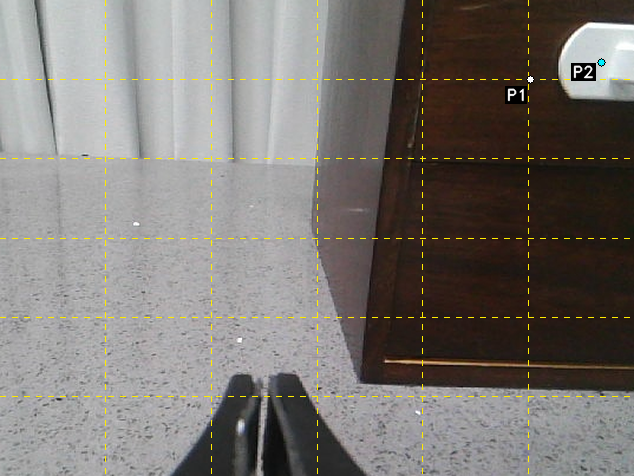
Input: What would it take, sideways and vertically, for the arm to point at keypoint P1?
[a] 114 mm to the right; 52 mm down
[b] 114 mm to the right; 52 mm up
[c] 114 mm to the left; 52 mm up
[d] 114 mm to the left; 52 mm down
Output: b
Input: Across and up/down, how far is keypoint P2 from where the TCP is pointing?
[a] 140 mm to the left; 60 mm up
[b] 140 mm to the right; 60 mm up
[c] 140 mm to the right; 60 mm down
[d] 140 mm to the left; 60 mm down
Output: b
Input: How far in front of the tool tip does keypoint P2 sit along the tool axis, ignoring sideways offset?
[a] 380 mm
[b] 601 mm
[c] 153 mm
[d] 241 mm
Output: c
